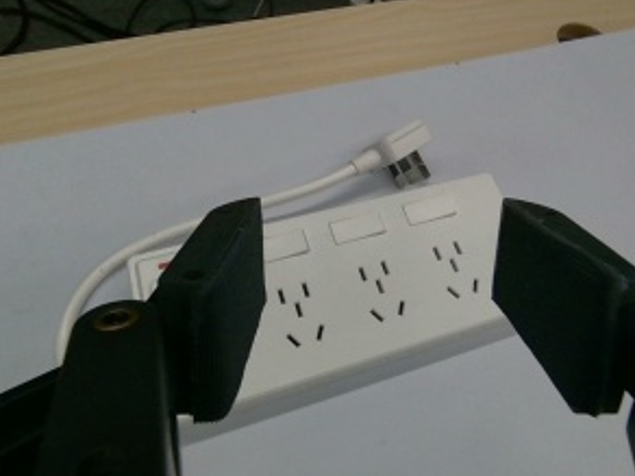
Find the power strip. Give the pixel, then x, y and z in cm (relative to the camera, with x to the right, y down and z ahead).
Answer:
[366,296], at (2.6, 3.0, 24.3)

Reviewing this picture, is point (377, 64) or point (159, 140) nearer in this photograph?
point (159, 140)

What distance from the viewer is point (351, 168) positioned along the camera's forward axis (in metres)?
0.280

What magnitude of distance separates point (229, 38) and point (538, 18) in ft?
0.914

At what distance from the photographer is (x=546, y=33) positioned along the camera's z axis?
16.05 inches

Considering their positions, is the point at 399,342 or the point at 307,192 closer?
the point at 399,342

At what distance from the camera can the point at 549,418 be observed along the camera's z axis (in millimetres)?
245

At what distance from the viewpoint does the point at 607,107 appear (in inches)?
13.52

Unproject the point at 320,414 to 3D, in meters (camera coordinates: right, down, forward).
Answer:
(0.002, 0.090, 0.242)

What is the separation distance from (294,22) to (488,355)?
29.8 centimetres

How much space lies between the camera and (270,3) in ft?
4.040

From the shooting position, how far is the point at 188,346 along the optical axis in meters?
0.075

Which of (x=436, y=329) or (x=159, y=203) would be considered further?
(x=159, y=203)

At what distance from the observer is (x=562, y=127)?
1.088 ft

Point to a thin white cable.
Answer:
(170,235)

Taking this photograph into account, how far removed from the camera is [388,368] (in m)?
0.241

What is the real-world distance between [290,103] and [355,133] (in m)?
0.050

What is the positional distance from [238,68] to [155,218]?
146 mm

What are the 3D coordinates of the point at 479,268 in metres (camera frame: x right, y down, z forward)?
(0.089, 0.017, 0.253)
